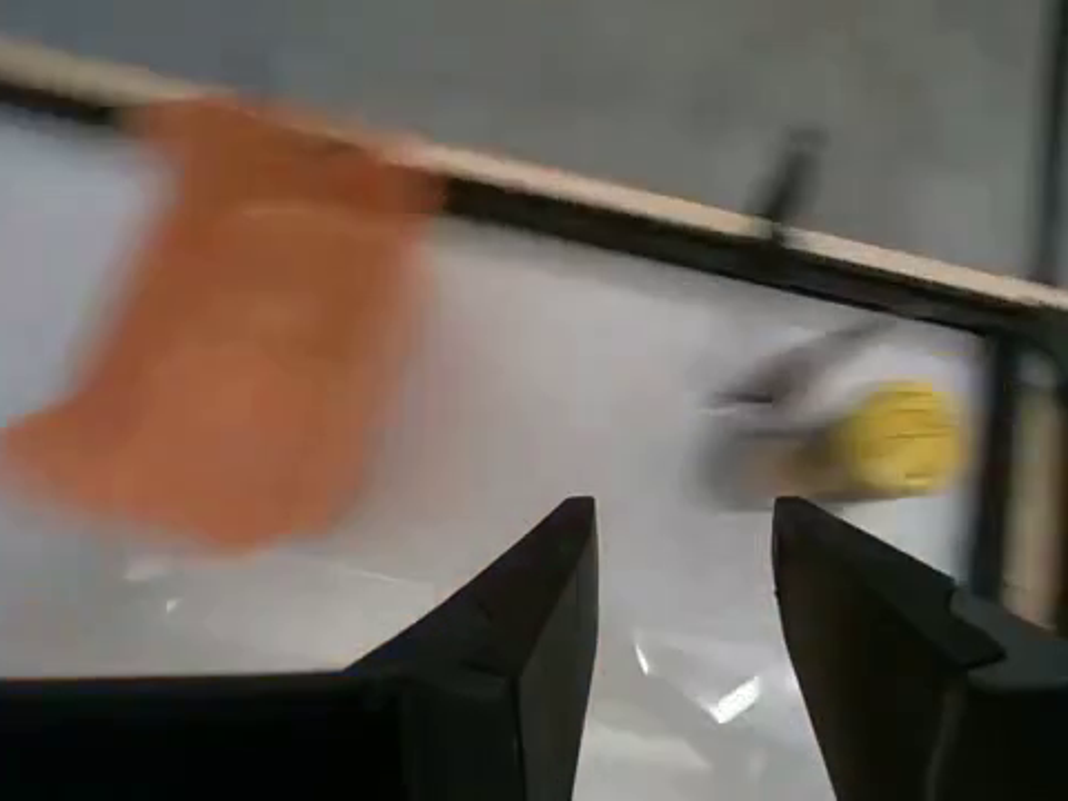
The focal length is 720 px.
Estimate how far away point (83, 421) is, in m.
0.35
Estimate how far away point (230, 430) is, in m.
0.38
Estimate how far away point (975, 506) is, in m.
0.41
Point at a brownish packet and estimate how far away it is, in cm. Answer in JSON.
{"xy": [203, 441], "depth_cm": 38.1}
